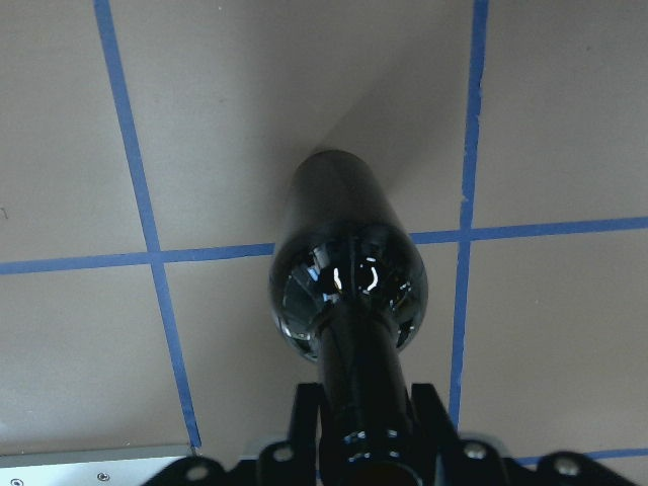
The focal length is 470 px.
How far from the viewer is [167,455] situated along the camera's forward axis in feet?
1.42

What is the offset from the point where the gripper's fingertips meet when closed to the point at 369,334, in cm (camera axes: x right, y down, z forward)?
(0.2, -2.7, 0.1)

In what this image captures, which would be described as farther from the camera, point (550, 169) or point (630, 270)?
point (630, 270)

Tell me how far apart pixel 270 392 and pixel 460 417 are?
6.99 inches

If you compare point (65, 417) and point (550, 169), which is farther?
point (65, 417)

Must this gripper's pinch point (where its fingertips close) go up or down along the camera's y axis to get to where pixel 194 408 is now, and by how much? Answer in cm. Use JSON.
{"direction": "down", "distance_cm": 9.1}

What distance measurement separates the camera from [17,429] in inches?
16.69

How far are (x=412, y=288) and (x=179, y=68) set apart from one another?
22.0 cm

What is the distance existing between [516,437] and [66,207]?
0.44 m

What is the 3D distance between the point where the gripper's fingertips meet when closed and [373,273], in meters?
0.05

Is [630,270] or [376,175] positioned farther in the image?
[630,270]

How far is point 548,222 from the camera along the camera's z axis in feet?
1.19

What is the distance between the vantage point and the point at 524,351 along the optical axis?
410 mm

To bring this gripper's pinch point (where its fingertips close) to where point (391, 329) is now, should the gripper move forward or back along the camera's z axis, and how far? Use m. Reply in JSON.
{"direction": "forward", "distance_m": 0.020}

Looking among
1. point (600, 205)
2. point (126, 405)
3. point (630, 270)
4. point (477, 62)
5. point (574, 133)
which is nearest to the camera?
point (477, 62)

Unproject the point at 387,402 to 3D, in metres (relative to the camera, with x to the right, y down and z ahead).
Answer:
(0.017, 0.046, 0.133)

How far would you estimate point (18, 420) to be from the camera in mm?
420

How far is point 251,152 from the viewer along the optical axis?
333mm

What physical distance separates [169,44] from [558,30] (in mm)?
256

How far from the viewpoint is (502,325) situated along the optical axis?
0.40 meters

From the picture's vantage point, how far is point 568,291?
38.8 centimetres

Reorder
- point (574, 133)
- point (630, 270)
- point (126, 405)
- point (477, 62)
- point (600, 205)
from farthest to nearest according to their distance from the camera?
point (126, 405), point (630, 270), point (600, 205), point (574, 133), point (477, 62)

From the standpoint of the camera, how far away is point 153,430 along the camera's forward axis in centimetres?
43.0

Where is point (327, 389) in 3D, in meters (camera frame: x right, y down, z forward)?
(0.000, 0.045, 0.145)

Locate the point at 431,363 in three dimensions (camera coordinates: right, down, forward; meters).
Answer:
(0.091, 0.107, 0.411)

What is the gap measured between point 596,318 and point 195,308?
1.110 feet

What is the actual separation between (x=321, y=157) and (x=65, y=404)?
320 mm
